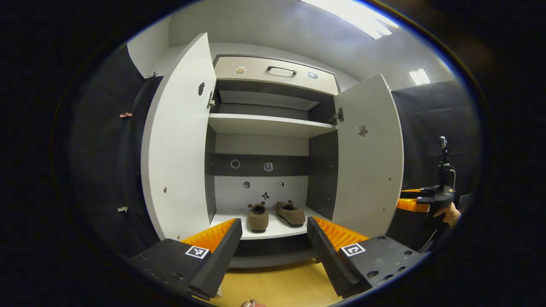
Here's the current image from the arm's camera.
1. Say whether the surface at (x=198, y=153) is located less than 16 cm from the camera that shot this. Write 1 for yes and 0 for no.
0
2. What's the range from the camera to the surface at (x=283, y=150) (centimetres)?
Approximately 71.4 cm
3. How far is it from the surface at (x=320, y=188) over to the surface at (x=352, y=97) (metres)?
Approximately 0.477 m
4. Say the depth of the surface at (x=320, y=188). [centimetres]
Approximately 61.2 cm
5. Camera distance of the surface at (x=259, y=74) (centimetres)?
Approximately 42.1 cm
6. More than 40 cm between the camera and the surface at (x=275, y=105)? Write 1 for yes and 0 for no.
1
